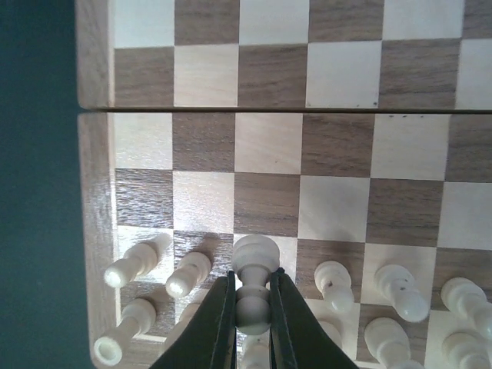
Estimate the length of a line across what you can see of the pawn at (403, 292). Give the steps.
Actual size ≈ 2.7 cm
Edge pixels: (382, 267), (424, 317)
Apparent size = √((424 - 382)² + (317 - 267)²) = 65 px
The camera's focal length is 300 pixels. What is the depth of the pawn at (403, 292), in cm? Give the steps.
Depth = focal length · actual size / apparent size = 300 · 2.7 / 65 = 12.5 cm
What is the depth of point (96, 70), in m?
0.147
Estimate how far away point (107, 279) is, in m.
0.129
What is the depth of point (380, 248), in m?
0.136
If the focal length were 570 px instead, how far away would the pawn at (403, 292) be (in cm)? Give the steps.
Depth = focal length · actual size / apparent size = 570 · 2.7 / 65 = 23.7 cm
